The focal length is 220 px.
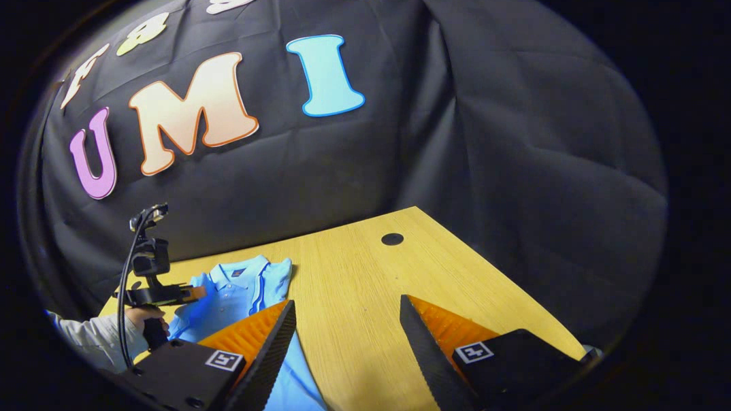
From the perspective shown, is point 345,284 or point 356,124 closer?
point 345,284

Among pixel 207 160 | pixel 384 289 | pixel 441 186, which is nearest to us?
pixel 384 289

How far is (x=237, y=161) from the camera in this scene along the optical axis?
0.462 metres

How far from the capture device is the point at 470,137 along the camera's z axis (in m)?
0.656

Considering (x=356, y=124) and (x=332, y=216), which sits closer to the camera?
(x=356, y=124)

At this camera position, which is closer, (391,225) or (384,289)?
(384,289)

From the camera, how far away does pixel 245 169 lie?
0.477 meters

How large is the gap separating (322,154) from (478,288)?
49.0 centimetres

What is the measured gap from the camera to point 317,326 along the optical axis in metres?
0.299

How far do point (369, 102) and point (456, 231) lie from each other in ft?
2.033

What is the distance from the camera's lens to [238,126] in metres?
0.433

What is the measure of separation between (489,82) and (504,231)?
0.559 meters

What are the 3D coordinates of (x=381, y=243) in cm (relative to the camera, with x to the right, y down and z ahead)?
(3.9, 10.4, 50.9)

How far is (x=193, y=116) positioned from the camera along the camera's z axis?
1.212 feet

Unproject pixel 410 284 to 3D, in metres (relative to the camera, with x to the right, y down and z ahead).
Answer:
(0.086, 0.162, 0.367)

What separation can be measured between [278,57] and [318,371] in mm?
759

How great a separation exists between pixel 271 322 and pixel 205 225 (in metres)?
0.551

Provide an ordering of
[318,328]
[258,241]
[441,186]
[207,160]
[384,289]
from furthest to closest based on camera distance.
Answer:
[441,186] > [258,241] > [207,160] > [384,289] > [318,328]

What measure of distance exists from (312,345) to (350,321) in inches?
3.05

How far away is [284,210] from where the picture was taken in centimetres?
55.7

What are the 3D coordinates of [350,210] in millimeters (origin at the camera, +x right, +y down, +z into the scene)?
(-42, 17, 626)

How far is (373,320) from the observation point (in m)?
0.302

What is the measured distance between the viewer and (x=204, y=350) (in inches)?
2.08
